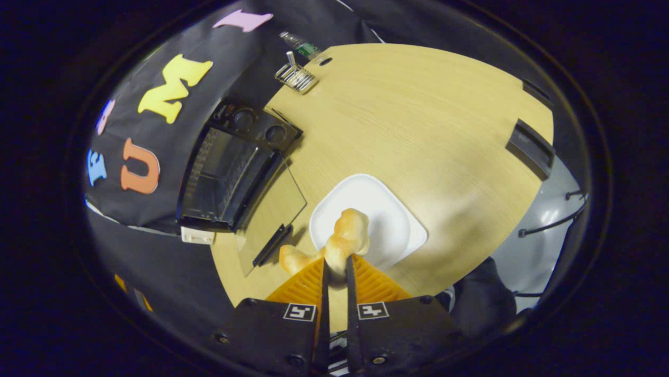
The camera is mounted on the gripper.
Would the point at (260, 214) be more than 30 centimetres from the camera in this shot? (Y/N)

Y

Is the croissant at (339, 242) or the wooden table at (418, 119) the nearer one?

the croissant

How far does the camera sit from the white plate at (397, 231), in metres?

0.194 metres

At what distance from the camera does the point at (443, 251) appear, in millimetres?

155 millimetres

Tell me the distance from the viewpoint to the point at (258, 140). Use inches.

12.0 inches

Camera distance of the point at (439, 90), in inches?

7.5 inches

